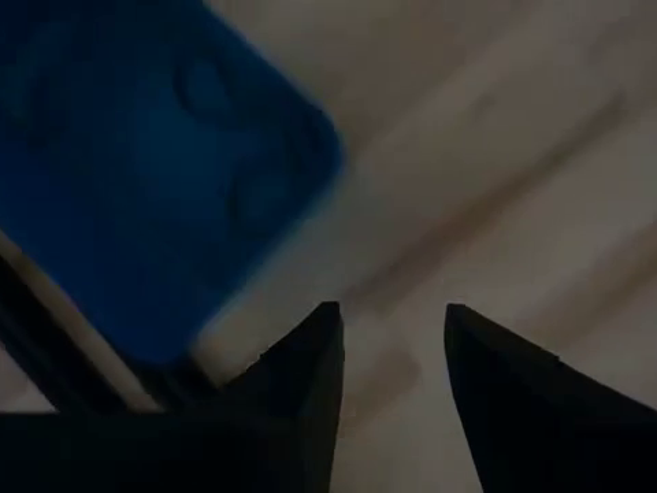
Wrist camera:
Aligning the TCP with the blue basket located at 125,152 requires a shift to the left.
For the fingertips to be even with the blue basket located at 125,152, the arm must advance 14.4 cm.
Viewed through the wrist-mounted camera, the blue basket located at 125,152 is displaced vertically from the gripper's boresight by 2.4 cm up.
